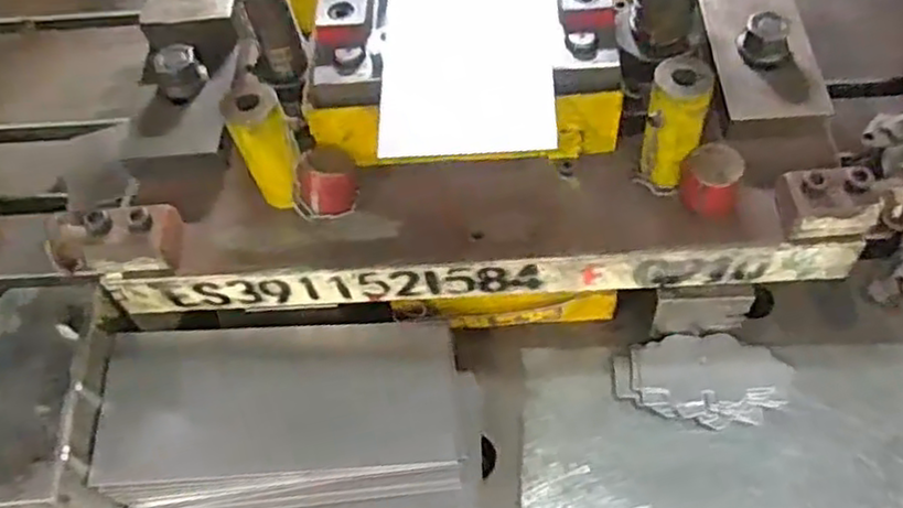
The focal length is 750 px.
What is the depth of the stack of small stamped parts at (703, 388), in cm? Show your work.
Edge pixels: (612, 379), (794, 379)
True size ≈ 14.8 cm
Size in the image = 794 − 612 = 182 px
Distance = focal length × true size ÷ size in the image = 750 × 14.8 ÷ 182 = 61.0 cm
